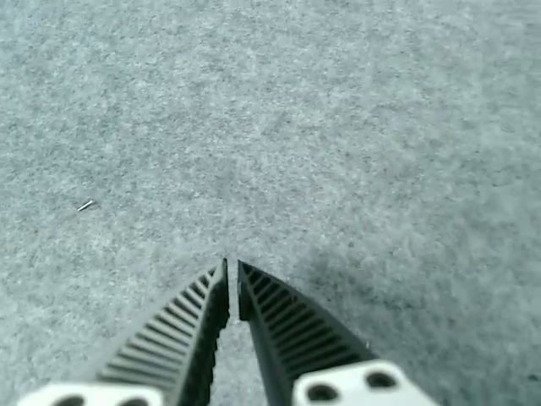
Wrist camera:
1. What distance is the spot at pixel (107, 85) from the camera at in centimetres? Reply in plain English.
It's 19.6cm away.
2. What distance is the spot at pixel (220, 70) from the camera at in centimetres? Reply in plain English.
19.7cm or so.
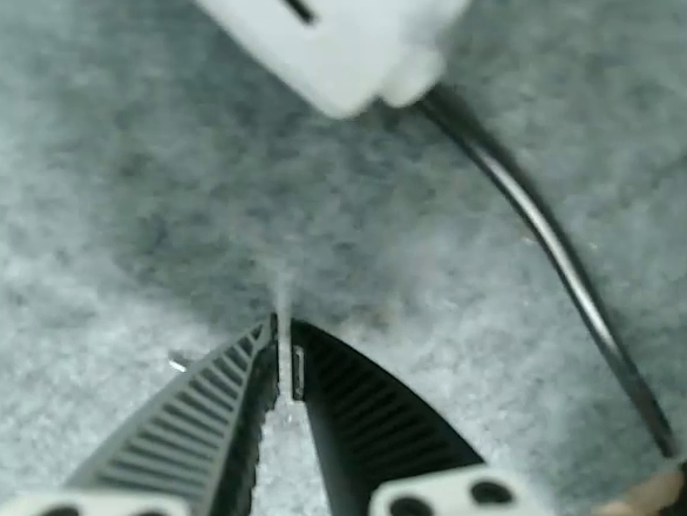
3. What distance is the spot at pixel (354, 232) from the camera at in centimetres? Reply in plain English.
It's 10.1cm away.
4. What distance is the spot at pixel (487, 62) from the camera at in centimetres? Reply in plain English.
8.8cm or so.
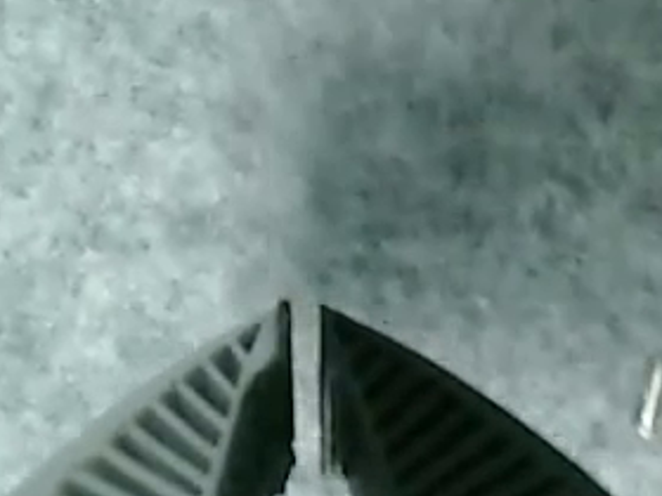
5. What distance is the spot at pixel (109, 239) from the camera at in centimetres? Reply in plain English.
It's 12.1cm away.
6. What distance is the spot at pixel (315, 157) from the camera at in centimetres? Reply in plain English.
11.5cm or so.
